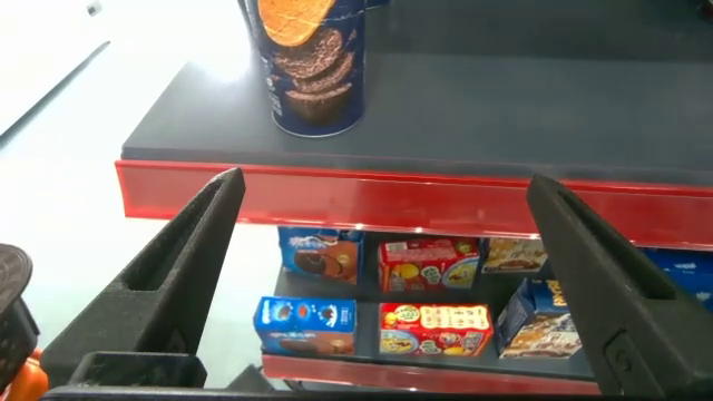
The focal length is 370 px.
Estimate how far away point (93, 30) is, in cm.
235.2
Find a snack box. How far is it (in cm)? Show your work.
Position in the image: (429, 329)
Edge pixels: (380, 328), (492, 330)
Apparent size = √((492 − 380)² + (330 − 328)²) = 112 px
True size ≈ 14.6 cm
Distance = focal length × true size ÷ apparent size = 370 × 14.6 ÷ 112 = 48.2 cm
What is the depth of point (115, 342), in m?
0.067
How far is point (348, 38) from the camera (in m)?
0.205
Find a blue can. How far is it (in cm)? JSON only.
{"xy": [308, 31], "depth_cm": 19.5}
